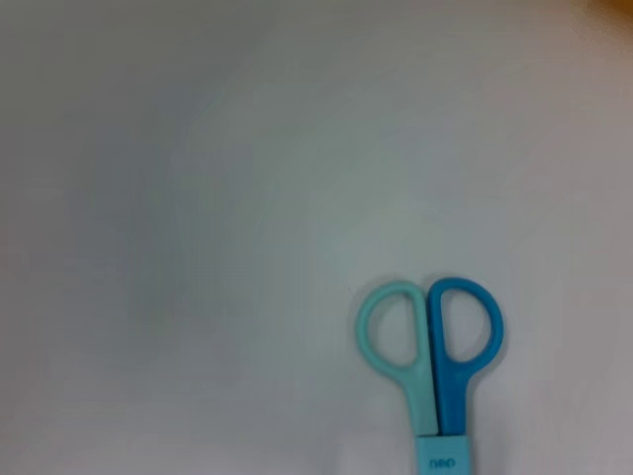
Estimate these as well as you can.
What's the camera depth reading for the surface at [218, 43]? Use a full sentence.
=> From the lens, the surface at [218, 43] is about 24.1 cm away.
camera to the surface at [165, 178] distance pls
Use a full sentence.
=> The surface at [165, 178] sits 23.1 cm from the camera.
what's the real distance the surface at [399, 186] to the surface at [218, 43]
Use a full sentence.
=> The distance separating the surface at [399, 186] and the surface at [218, 43] is roughly 9.3 cm.
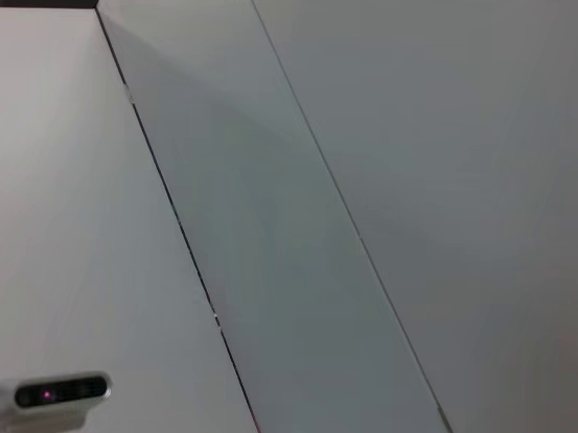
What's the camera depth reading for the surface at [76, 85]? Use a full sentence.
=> From the lens, the surface at [76, 85] is about 112.9 cm away.
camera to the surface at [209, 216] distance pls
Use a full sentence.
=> The surface at [209, 216] sits 102.0 cm from the camera.
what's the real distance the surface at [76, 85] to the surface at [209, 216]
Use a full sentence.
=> The distance separating the surface at [76, 85] and the surface at [209, 216] is roughly 35.4 cm.
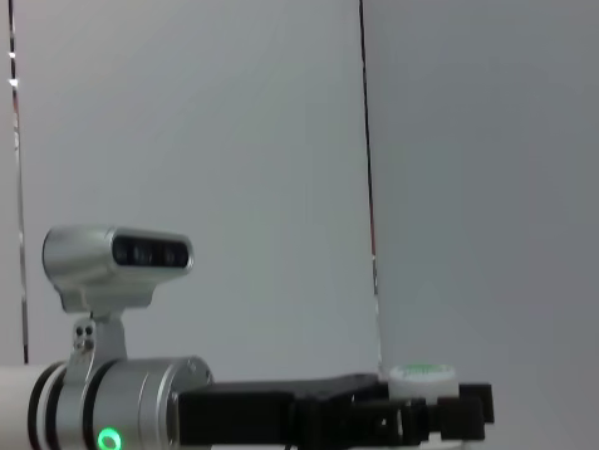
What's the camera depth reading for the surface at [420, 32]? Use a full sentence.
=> From the lens, the surface at [420, 32] is about 80.7 cm away.
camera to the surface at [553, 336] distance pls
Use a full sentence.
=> The surface at [553, 336] sits 65.8 cm from the camera.
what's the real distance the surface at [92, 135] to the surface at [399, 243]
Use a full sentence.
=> The distance separating the surface at [92, 135] and the surface at [399, 243] is roughly 36.1 cm.
